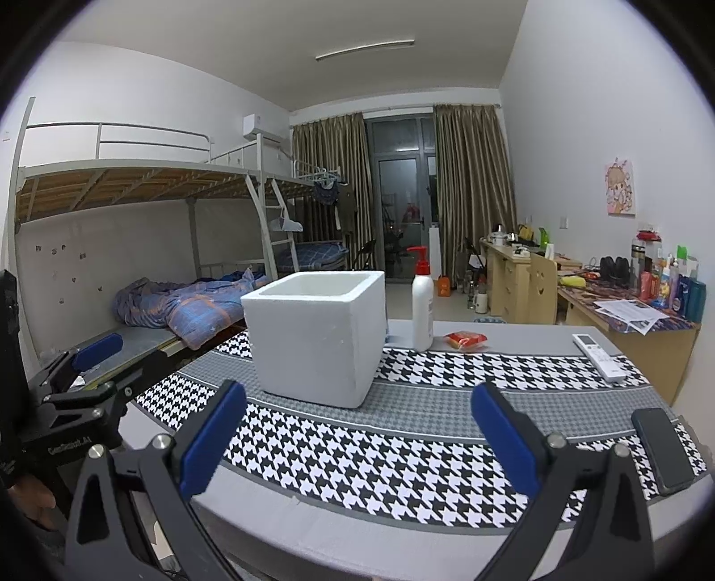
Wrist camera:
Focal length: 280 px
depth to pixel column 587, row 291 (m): 0.8
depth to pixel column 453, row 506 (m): 0.2
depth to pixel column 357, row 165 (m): 3.8
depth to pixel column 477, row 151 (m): 3.2
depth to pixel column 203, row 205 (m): 2.5
